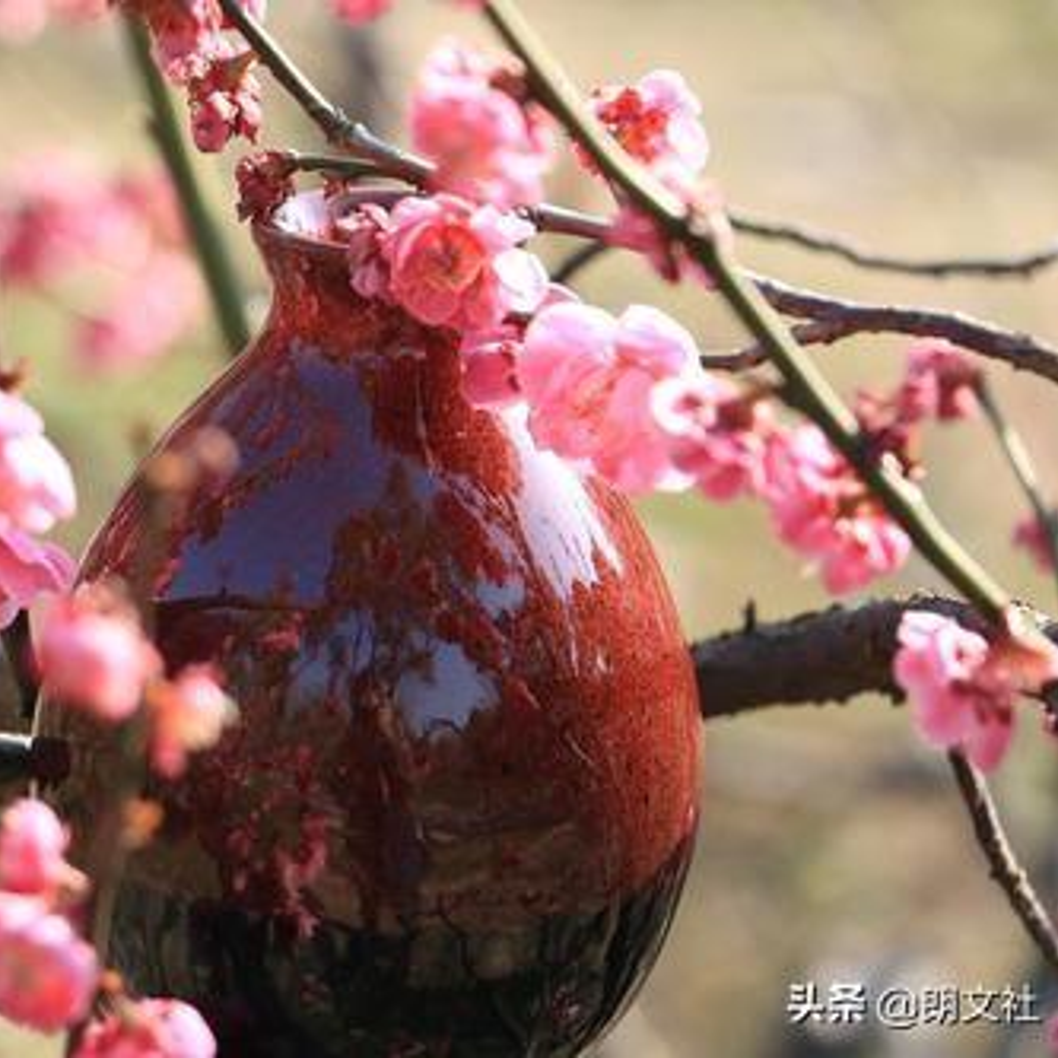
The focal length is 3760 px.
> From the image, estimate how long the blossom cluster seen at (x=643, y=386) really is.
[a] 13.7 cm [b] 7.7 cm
[b] 7.7 cm
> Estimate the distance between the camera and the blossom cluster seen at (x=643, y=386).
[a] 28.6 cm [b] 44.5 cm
[b] 44.5 cm
